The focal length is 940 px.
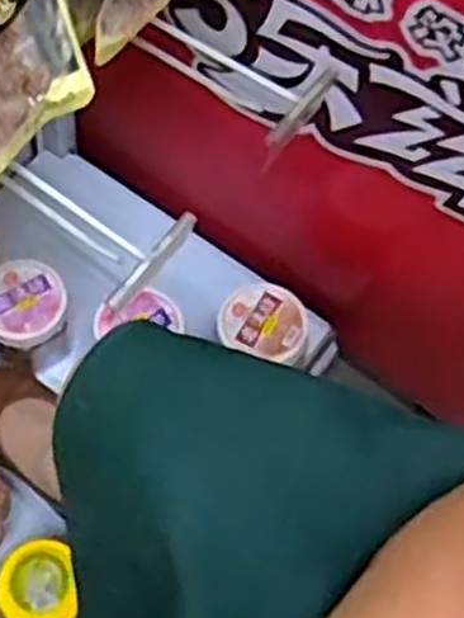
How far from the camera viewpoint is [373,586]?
42.0 centimetres

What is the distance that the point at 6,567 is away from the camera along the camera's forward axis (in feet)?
2.690

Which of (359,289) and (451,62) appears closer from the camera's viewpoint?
(451,62)

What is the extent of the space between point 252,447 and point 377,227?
1.801 feet

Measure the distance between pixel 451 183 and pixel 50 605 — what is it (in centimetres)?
48.6

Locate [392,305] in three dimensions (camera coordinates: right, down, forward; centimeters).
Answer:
(16.6, -0.6, 101.6)

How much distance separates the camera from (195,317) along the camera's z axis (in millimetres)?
1091

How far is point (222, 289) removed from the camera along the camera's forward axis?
3.617 ft

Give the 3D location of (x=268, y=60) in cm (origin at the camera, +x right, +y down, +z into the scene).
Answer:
(3.3, -22.2, 83.1)

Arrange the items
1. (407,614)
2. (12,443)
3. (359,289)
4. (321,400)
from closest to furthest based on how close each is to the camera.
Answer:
(407,614) < (321,400) < (12,443) < (359,289)

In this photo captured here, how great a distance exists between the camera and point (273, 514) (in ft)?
1.466

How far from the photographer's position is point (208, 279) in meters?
1.106

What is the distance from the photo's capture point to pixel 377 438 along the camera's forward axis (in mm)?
466

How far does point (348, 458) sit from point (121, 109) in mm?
760

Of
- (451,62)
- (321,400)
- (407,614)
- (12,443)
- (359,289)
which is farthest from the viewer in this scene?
(359,289)

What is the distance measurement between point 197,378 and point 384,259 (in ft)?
1.782

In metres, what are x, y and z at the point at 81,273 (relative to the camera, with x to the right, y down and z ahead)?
(-0.160, -0.038, 0.996)

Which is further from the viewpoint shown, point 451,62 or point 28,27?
point 451,62

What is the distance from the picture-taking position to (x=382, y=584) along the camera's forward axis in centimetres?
41.6

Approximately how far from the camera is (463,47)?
69.0cm

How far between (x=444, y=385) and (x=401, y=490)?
59.6cm

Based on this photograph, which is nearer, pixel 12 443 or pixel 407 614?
pixel 407 614
